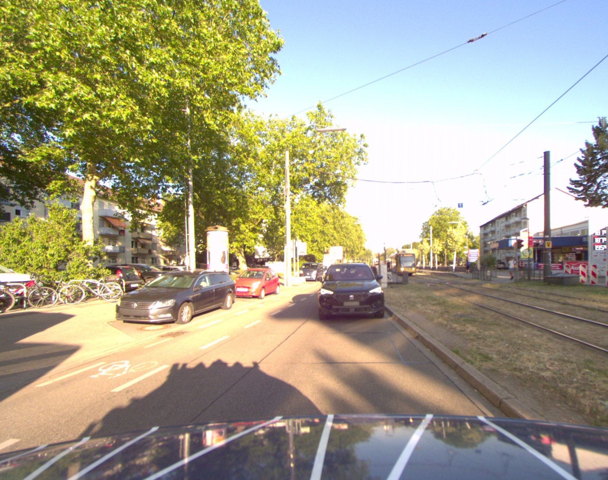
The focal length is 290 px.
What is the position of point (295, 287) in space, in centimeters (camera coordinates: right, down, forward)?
(-55, 364, 2211)

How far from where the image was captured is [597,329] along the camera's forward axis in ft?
19.5

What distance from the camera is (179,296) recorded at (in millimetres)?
8521

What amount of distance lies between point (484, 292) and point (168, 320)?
585 inches

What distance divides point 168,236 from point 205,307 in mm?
45424

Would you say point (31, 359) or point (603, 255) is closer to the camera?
point (31, 359)

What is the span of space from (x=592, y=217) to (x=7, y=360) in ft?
128

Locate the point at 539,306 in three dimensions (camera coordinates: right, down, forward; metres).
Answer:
(8.48, 2.35, 9.54)

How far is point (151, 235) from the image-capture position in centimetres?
5695

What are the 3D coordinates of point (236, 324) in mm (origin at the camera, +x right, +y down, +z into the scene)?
(-1984, 2582, 8859)

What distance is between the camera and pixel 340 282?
28.7 ft

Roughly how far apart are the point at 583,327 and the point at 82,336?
39.4ft

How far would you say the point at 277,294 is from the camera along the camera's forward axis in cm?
1642

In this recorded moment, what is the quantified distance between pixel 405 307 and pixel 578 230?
60103 millimetres

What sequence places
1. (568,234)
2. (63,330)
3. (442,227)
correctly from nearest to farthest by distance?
(63,330)
(568,234)
(442,227)

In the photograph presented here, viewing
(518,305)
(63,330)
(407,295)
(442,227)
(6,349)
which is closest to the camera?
(6,349)

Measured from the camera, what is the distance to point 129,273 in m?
16.6

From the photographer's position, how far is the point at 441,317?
7.65m

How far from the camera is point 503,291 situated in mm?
14634

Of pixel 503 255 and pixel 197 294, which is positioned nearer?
pixel 197 294

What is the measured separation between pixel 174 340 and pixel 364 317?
4.91 meters

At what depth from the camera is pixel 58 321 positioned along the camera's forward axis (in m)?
8.94
